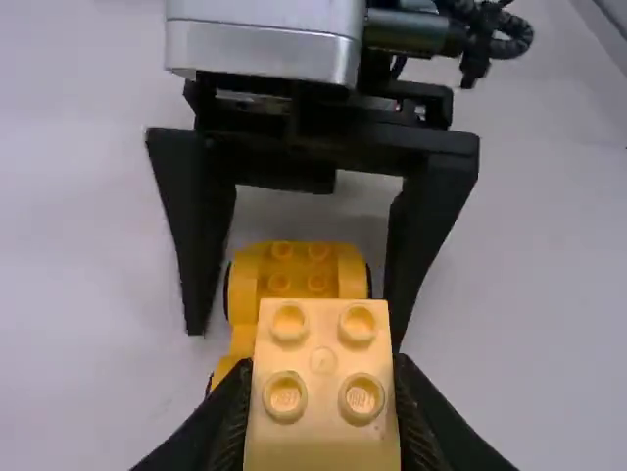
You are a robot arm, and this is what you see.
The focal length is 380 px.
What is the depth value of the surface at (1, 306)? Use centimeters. 17.5
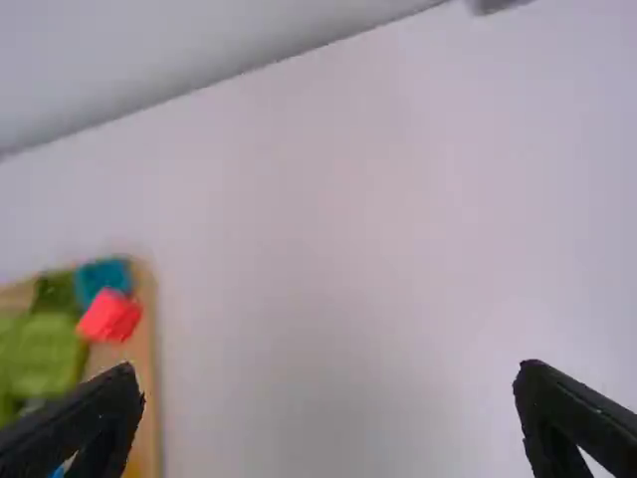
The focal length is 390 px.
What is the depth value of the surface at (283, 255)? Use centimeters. 30.5
